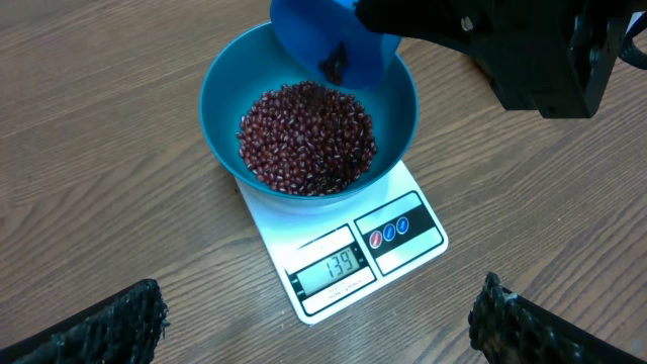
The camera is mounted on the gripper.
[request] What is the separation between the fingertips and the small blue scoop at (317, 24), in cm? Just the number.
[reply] 18.1
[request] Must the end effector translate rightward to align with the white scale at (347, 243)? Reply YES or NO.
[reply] YES.
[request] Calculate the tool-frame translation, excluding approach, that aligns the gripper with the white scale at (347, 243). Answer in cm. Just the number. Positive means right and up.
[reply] (2.0, -10.3)
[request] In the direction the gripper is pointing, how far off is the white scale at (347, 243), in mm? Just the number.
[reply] 167
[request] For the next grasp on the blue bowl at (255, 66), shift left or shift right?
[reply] left
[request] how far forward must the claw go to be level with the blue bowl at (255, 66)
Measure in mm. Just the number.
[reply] 239
